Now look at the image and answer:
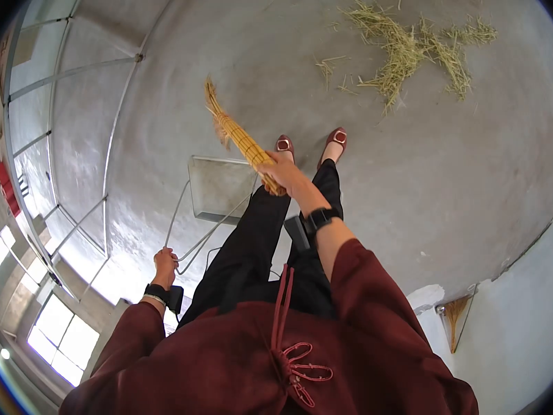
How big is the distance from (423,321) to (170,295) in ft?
8.028

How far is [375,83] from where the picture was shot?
71.9 centimetres

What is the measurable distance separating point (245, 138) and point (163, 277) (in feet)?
1.401

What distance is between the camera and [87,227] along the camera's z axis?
176.8 cm

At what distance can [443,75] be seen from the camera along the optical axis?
0.607 metres

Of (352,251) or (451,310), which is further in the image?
(451,310)

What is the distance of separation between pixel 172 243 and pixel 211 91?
1.219m

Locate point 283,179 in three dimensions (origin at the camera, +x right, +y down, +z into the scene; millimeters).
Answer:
(14, -57, 437)

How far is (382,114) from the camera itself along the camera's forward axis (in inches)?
31.35

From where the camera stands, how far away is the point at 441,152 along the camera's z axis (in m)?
0.821

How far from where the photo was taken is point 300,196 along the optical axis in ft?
1.372

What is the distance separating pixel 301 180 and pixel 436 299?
7.253 ft

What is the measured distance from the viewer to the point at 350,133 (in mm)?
861

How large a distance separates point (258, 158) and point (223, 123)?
24.1cm

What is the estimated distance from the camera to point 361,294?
0.271m

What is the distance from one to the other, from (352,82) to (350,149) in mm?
308

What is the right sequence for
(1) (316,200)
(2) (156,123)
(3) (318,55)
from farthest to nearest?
(2) (156,123)
(3) (318,55)
(1) (316,200)

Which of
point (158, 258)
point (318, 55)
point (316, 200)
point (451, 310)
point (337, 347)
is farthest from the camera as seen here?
point (451, 310)

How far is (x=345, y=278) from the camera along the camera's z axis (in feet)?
0.995

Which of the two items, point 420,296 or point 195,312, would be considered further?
point 420,296

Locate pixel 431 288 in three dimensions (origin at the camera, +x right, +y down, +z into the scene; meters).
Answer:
(1.426, 0.765, 1.481)

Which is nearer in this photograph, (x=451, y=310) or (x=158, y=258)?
(x=158, y=258)

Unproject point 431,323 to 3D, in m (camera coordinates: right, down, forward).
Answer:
(1.695, 1.304, 1.621)
